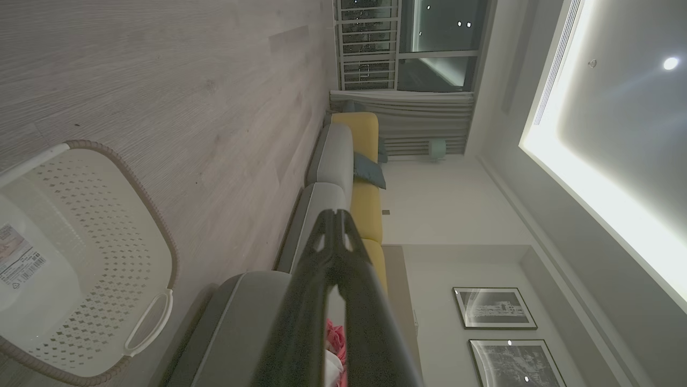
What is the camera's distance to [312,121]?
267.4cm

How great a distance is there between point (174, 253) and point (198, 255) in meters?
0.339

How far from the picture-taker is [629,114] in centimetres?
246.8

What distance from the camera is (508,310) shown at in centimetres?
274.4

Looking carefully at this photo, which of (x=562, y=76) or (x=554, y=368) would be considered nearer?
(x=554, y=368)

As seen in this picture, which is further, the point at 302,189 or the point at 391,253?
the point at 391,253

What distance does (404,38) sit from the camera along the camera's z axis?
13.693 ft

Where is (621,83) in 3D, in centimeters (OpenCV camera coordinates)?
(292.4, -105.6, 254.1)

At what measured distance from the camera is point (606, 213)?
97.36 inches

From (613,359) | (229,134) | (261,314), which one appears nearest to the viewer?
(261,314)

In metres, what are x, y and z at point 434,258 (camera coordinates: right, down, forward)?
(1.126, 0.893, 3.122)

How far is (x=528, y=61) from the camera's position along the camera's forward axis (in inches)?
143.14

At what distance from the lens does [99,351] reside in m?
0.365

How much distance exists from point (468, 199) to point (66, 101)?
13.091ft

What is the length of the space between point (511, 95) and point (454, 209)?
2.118m

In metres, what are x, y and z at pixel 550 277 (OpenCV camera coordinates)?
(2.273, 1.002, 2.730)

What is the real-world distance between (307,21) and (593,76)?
10.671 feet

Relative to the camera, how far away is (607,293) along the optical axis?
243.4cm

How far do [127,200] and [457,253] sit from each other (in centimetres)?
326.5

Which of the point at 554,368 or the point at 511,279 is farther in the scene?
the point at 511,279

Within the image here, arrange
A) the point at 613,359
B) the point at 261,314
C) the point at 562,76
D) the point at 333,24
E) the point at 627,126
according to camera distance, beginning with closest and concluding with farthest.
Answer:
1. the point at 261,314
2. the point at 613,359
3. the point at 627,126
4. the point at 562,76
5. the point at 333,24

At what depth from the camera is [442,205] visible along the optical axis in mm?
3566

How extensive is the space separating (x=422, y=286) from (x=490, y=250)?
36.68 inches
